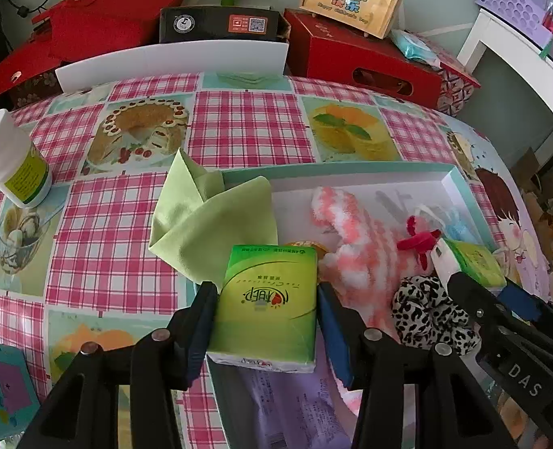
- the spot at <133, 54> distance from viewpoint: 266 millimetres
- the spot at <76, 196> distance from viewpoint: 178 millimetres
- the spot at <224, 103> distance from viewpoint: 255 millimetres
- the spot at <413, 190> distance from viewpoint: 238 millimetres
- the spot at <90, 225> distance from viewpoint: 168 millimetres
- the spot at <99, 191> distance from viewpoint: 185 millimetres
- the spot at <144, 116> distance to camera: 231 millimetres
